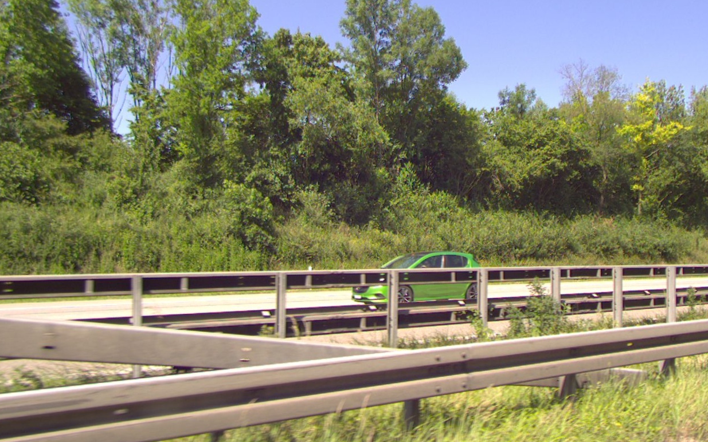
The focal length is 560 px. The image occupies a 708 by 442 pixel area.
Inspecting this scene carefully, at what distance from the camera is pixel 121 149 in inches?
1130

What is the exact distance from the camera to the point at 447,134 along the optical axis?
138 feet

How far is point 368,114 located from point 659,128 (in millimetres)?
30993

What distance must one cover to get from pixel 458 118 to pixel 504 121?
4.25 meters

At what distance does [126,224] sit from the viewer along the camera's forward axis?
991 inches

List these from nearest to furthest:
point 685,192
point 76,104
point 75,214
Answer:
point 75,214 → point 76,104 → point 685,192

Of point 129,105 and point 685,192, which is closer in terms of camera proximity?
point 129,105

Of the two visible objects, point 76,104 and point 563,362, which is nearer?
point 563,362

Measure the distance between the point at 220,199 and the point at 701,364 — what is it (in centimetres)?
2705

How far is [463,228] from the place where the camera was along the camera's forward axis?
34638 mm

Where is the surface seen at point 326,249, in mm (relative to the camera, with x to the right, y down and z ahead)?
(-1438, 1451, 29348)

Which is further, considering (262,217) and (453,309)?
(262,217)

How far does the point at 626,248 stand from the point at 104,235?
3465cm

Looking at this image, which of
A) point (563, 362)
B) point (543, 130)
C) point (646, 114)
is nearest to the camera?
point (563, 362)

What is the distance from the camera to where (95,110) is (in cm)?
3766

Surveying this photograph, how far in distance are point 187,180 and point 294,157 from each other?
7455 millimetres

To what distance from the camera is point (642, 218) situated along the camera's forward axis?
44363 mm

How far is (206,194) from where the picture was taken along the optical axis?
30.0m

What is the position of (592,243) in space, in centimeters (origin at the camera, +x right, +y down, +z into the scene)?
(1676, 148, 3933)

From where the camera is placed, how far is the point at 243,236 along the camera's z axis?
27.3m

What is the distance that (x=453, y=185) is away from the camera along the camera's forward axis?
132ft

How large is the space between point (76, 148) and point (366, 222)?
15936 millimetres

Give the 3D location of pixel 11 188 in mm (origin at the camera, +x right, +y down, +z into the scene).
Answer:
(-14883, -1350, 24862)
